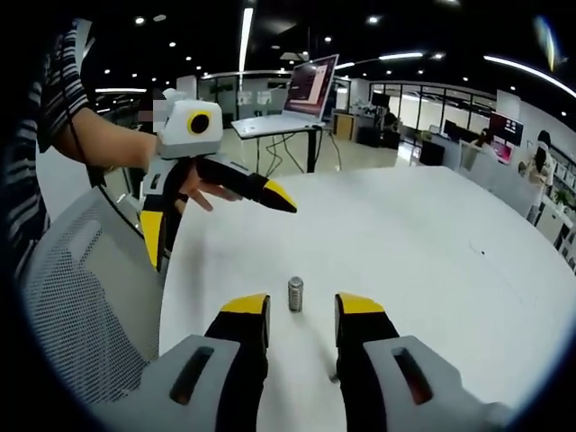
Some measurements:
[request] How far back from the lens is the spot at x=247, y=61, in cm? Leave out the unit.
[reply] 429.8
[request] What distance is there between the spot at x=247, y=61 and the spot at x=363, y=121, in cm? Leave out the unit.
[reply] 392.7
[request] Which one is closer up, the spot at x=245, y=122 or the spot at x=220, y=262?
[reply] spot at x=220, y=262
[request] closer one? the spot at x=363, y=121 / the spot at x=301, y=97
[reply] spot at x=301, y=97
[request] How far apart are the spot at x=245, y=122 and the spot at x=220, y=262 in real space, point to point, in cm? Leave out the unit.
[reply] 57.4
[request] Estimate how far from the lens the spot at x=426, y=135 is. Give it in cm. Leave out the unit.
[reply] 379.6
[request] What distance separates the spot at x=329, y=80 from the camera, in cm? Leave out the unit.
[reply] 47.7
